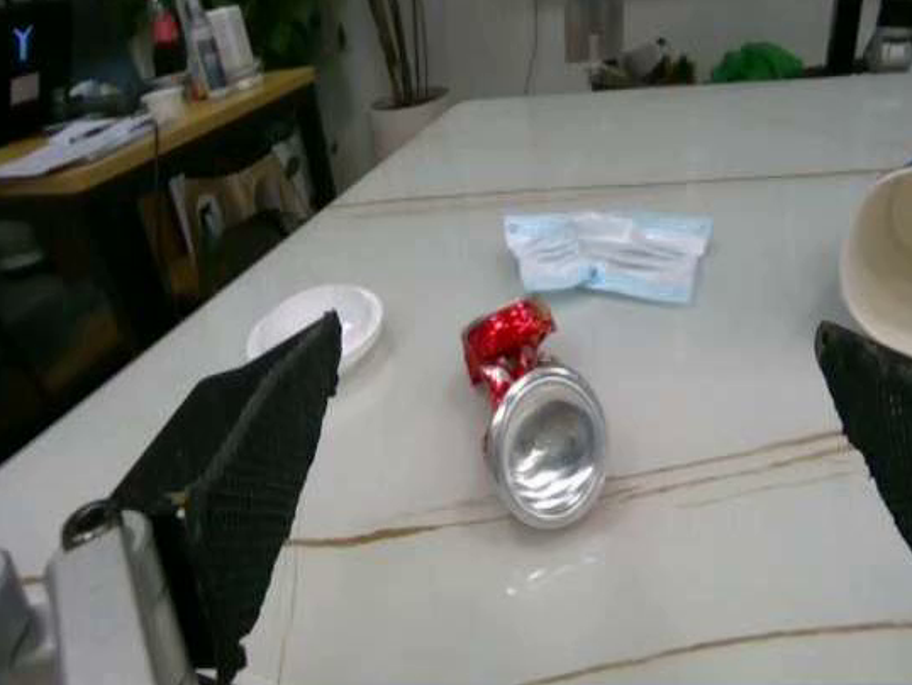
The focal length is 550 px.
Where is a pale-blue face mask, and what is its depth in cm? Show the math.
Pixel: (631, 253)
Endpoints: (510, 247), (696, 260)
Apparent span = sqrt((696 - 510)**2 + (260 - 247)**2) = 186 px
Physical span ~ 14.5 cm
Depth = focal length * physical span / apparent span = 550 * 14.5 / 186 = 42.9 cm
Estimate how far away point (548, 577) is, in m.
0.239
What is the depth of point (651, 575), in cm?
23.3
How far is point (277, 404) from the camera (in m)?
0.090
